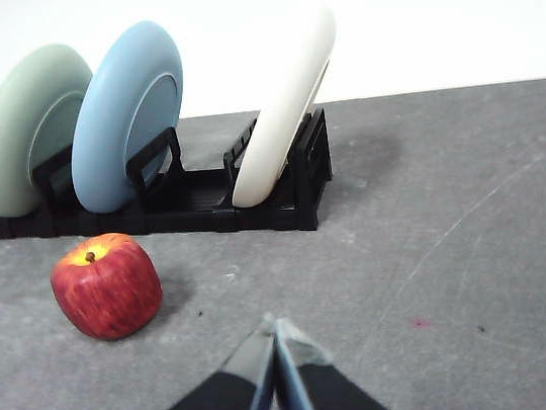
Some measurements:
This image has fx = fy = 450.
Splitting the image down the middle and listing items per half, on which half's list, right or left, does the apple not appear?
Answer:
right
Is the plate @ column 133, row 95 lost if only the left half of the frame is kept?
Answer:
no
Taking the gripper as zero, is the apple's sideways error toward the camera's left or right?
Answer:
left
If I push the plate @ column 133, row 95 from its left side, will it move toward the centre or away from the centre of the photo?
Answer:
toward the centre
